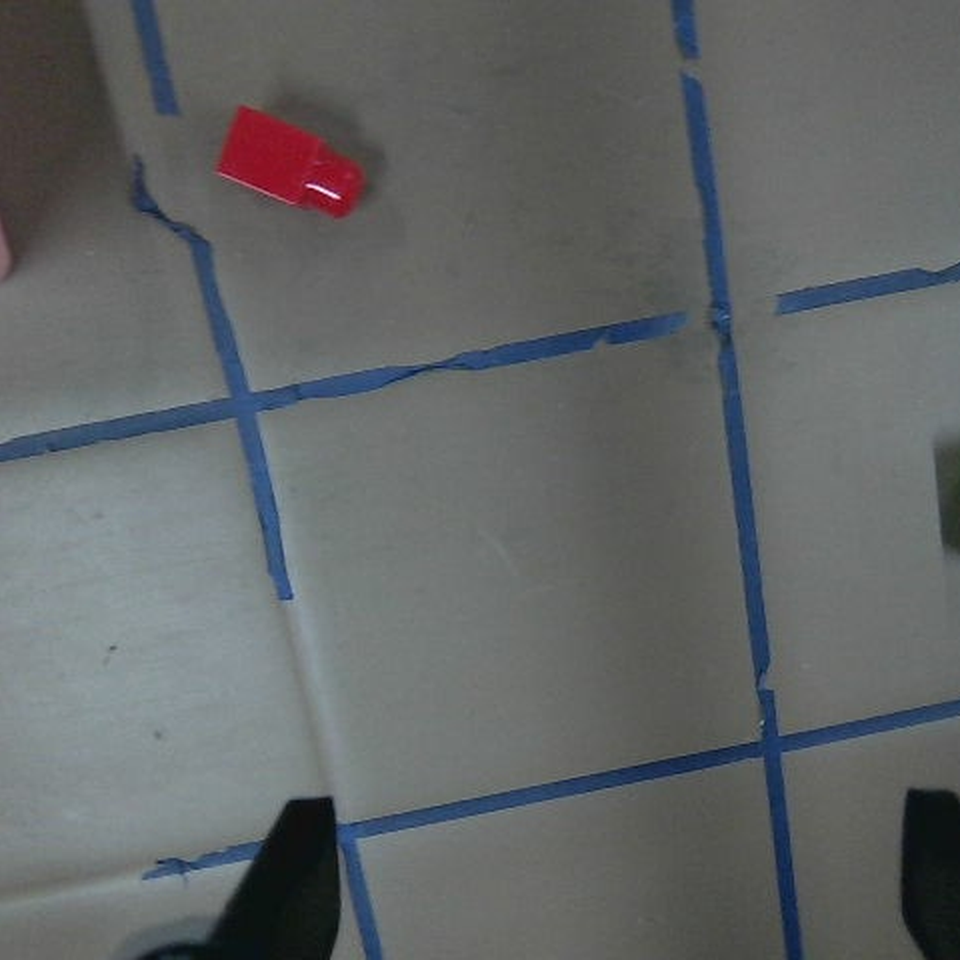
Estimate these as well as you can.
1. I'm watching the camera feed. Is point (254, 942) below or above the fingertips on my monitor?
Below.
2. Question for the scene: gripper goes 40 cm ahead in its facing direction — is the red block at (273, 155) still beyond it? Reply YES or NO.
NO.
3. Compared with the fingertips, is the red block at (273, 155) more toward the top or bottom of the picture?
Top.
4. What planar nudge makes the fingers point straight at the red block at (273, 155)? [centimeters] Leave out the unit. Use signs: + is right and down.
-13.1, -17.1
